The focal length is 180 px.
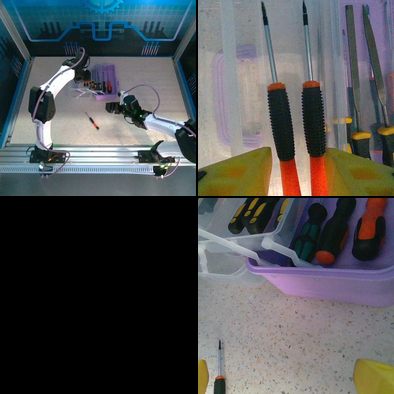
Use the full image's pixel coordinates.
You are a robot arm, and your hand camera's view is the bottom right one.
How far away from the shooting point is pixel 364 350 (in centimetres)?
17.7

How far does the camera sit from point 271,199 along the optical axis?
20.3 cm

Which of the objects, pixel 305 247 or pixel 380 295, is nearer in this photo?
pixel 380 295

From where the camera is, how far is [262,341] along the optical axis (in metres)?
0.23

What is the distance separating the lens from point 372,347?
0.18 metres

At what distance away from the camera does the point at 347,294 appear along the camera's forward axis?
0.579ft

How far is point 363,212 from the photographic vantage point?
0.24 metres

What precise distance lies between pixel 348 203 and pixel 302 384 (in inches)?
8.73

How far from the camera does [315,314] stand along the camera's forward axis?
21.4 cm

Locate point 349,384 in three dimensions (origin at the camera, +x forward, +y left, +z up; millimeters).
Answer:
(169, -48, -80)

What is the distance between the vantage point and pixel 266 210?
0.19 m

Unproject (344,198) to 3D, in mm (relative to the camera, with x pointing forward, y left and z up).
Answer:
(242, -61, 123)

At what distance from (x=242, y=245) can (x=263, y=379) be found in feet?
0.49

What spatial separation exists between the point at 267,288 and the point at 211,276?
81mm

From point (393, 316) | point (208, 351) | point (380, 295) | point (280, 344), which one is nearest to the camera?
point (380, 295)

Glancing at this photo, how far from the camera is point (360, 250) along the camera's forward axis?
0.647 feet

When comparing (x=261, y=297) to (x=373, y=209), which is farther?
(x=261, y=297)

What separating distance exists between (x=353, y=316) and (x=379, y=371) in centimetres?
12.1

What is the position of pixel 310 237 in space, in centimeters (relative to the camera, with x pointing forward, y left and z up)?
(23.5, -1.8, 7.4)

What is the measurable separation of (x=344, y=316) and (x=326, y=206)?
17.0cm

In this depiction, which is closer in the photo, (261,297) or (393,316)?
(393,316)

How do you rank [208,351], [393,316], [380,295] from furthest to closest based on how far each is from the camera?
[208,351] > [393,316] > [380,295]

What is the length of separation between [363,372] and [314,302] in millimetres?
138
